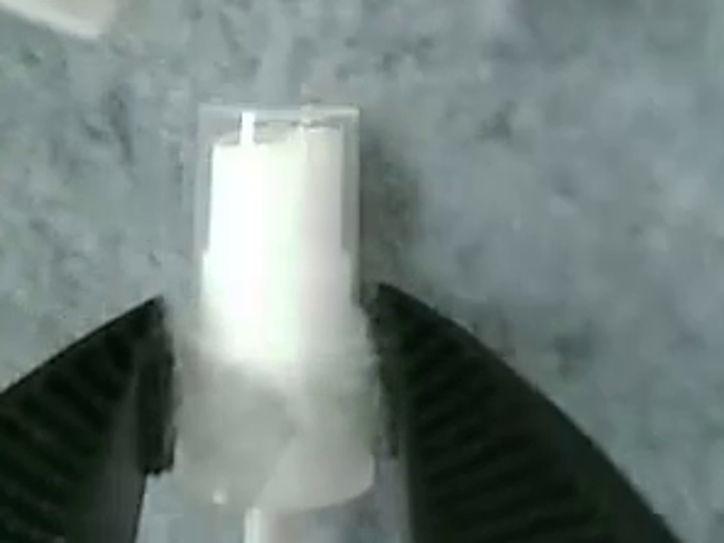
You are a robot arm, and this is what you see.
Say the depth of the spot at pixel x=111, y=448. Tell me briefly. Roughly 10.4 centimeters.
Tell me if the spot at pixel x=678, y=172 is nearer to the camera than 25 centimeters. Yes
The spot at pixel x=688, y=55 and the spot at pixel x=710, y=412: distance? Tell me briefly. Best guess: 3.9 centimeters.
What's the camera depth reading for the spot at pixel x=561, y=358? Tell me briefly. Roughly 12.9 centimeters.
